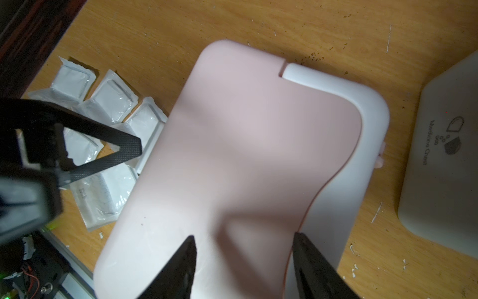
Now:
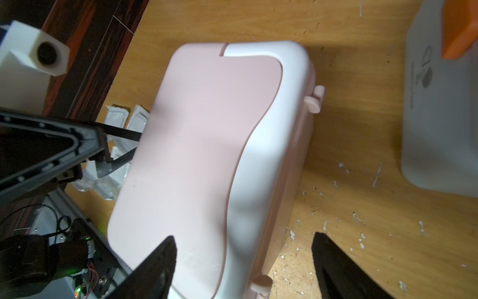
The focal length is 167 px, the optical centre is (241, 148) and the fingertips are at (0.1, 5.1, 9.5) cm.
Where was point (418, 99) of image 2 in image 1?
[436, 160]
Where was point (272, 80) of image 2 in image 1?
[349, 132]
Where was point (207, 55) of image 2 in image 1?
[261, 68]
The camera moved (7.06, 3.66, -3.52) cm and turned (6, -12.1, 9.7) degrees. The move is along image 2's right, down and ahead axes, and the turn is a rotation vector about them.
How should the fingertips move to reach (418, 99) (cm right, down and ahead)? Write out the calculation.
In image 1: (436, 160)
Lens distortion: small
Without the rotation = (436, 160) rotated by (-6, 12.1, -9.7) degrees = (550, 136)
Disparity in x = 550 - 418 = 132 px
Pixels from centre = 550 - 241 = 309 px
Depth = (focal length × move right - pixels from centre × move ahead) / disparity = (167 × 7.06 - 309 × (-3.52)) / 132 = (1179.02 - (-1087.68)) / 132 = 2266.7 / 132 = 17.2 cm
Right of the camera ≈ 18.3 cm
Down from the camera ≈ -4.7 cm
Offset = (right, down, depth) - fingertips = (18.3, -4.7, 17.2) - (0.1, 5.1, 9.5) = (18.2, -9.8, 7.7) cm
Would the fingertips close on that exact spot? no
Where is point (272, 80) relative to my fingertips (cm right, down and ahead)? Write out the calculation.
In image 1: (349, 132)
Lens distortion: small
Without the rotation = (349, 132) rotated by (-6, 12.1, -9.7) degrees = (402, 124)
Disparity in x = 402 - 272 = 130 px
Pixels from centre = 402 - 241 = 161 px
Depth = (focal length × move right - pixels from centre × move ahead) / disparity = (167 × 7.06 - 161 × (-3.52)) / 130 = (1179.02 - (-566.72)) / 130 = 1745.74 / 130 = 13.4 cm
Right of the camera ≈ 2.5 cm
Down from the camera ≈ -5.1 cm
Offset = (right, down, depth) - fingertips = (2.5, -5.1, 13.4) - (0.1, 5.1, 9.5) = (2.4, -10.2, 3.9) cm
Would the fingertips close on that exact spot? no
